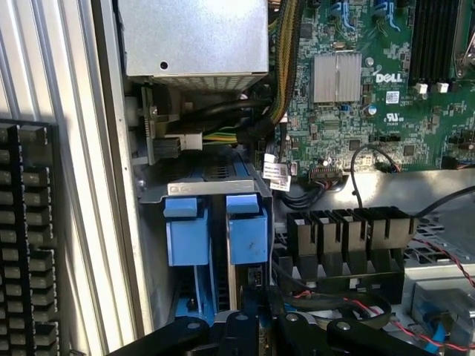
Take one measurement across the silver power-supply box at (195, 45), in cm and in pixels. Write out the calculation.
Real size ≈ 6.1 cm
Edges: (124, 45), (268, 45)
Size in the image = 268 - 124 = 144 px
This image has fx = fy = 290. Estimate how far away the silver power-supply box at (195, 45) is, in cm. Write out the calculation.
Distance from the camera = focal length · real size / size in the image = 290 · 6.1 / 144 = 12.3 cm
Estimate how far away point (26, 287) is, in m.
0.284
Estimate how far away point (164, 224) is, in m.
0.177
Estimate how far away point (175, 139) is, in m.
0.158
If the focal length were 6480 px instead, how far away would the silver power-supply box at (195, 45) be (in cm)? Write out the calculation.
Distance from the camera = focal length · real size / size in the image = 6480 · 6.1 / 144 = 274.5 cm
